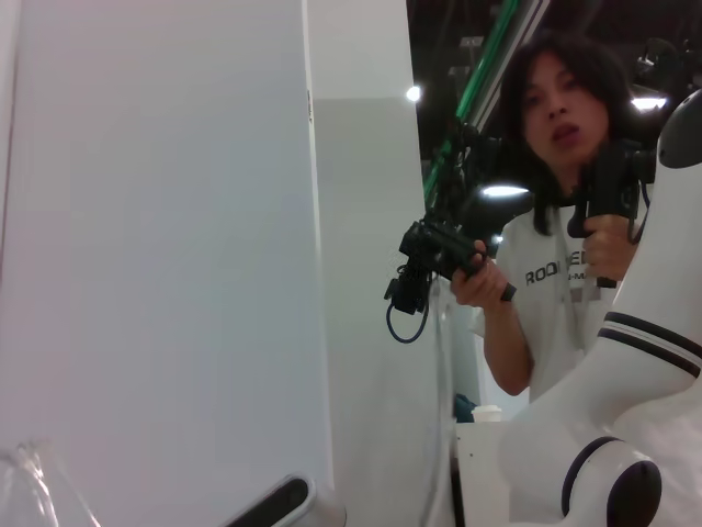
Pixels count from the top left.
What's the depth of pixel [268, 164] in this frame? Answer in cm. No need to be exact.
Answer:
approx. 87 cm
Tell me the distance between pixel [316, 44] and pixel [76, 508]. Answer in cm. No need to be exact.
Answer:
approx. 174 cm
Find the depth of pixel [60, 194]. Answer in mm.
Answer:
approx. 847 mm
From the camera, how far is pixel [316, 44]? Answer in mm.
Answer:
approx. 2178 mm
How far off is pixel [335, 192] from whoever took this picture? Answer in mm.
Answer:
approx. 2067 mm
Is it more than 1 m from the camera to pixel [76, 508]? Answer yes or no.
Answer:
no
